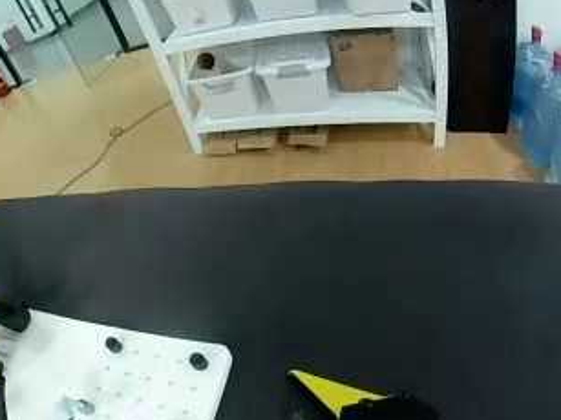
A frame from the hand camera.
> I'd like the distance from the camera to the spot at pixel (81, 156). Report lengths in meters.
About 2.054 m.
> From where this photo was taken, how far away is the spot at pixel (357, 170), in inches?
Its depth is about 61.7 in.
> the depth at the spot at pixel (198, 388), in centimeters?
Roughly 26.1 cm.
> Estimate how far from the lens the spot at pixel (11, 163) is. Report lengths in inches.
I'd estimate 86.8 in.
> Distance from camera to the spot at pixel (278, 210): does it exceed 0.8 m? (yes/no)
no
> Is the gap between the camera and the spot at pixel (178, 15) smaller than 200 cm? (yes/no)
yes
